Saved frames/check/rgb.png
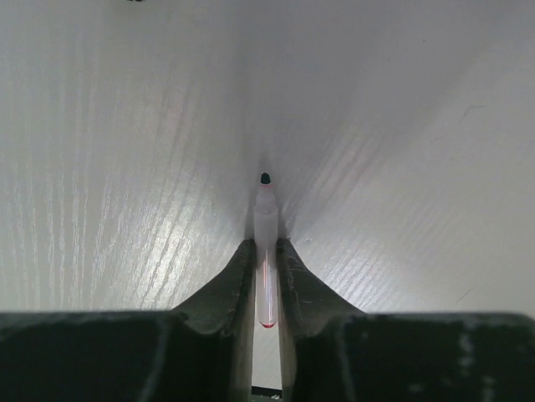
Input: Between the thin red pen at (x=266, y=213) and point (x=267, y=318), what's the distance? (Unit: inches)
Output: 2.6 inches.
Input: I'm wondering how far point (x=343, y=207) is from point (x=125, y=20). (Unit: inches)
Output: 3.7 inches.
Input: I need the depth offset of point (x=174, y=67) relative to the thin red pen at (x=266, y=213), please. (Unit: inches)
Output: -1.2 inches.
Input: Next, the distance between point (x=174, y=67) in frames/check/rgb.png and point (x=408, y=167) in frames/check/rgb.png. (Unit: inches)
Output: 3.3 inches.
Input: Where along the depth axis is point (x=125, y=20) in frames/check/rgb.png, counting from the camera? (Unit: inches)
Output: 3.8 inches.
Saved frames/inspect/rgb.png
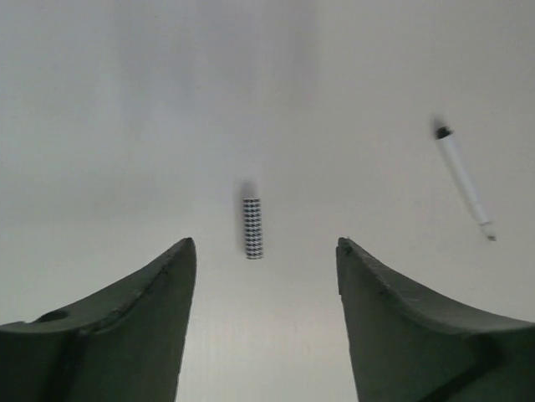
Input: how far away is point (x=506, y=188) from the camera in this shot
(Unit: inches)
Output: 9.8 inches.
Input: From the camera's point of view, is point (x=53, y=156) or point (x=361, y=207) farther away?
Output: Point (x=361, y=207).
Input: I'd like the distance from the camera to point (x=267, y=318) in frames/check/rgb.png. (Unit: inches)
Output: 6.9 inches.
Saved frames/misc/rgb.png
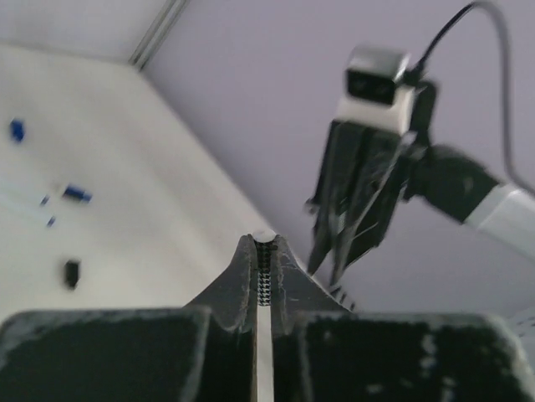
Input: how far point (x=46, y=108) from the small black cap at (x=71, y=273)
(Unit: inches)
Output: 11.6 inches.
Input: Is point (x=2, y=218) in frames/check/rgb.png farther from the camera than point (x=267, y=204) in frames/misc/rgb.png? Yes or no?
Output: No.
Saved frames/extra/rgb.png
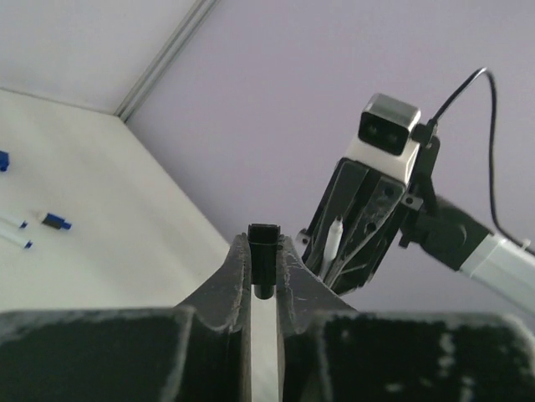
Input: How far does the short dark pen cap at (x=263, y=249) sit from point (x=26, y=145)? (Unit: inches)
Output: 22.7 inches.
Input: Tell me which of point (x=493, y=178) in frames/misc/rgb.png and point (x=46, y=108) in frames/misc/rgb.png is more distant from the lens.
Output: Point (x=46, y=108) in frames/misc/rgb.png.
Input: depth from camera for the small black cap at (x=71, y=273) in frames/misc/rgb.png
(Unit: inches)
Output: 15.6 inches.
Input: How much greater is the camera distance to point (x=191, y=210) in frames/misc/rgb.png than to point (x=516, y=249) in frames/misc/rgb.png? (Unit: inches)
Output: 10.6 inches.
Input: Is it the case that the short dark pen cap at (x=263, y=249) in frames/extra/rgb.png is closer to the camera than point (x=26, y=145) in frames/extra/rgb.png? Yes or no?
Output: Yes.
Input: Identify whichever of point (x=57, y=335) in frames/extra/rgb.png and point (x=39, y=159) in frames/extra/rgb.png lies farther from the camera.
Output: Point (x=39, y=159) in frames/extra/rgb.png.
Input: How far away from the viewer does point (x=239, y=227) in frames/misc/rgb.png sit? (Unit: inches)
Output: 27.7 inches.
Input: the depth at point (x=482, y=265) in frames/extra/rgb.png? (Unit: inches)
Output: 14.9 inches.
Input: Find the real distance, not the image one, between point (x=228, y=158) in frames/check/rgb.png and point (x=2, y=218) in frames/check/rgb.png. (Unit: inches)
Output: 3.7 inches.
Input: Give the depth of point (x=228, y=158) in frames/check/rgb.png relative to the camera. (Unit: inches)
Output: 4.9 inches.
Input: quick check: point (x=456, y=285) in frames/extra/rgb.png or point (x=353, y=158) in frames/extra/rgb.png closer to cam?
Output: Point (x=353, y=158) in frames/extra/rgb.png.
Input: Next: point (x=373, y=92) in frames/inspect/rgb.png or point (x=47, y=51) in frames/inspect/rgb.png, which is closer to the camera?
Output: Point (x=47, y=51) in frames/inspect/rgb.png.
